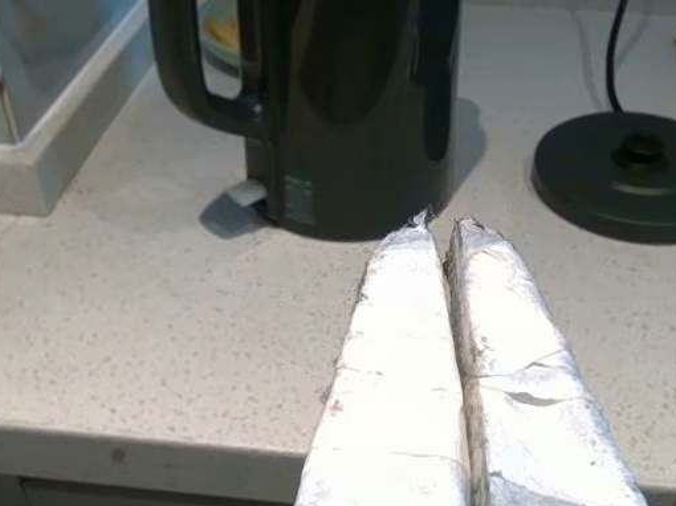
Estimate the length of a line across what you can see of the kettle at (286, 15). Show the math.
Real span ≈ 17.3 cm
Edges: (149, 6), (458, 27)
Apparent span = √((458 − 149)² + (27 − 6)²) = 310 px
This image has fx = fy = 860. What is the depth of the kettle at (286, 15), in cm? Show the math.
Distance from the camera = focal length × real span ÷ apparent span = 860 × 17.3 ÷ 310 = 48.0 cm
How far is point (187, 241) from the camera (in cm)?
54.1
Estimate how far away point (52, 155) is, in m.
0.564
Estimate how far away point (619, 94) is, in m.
0.692
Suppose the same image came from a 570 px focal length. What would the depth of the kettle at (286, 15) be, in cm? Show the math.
Distance from the camera = focal length × real span ÷ apparent span = 570 × 17.3 ÷ 310 = 31.8 cm
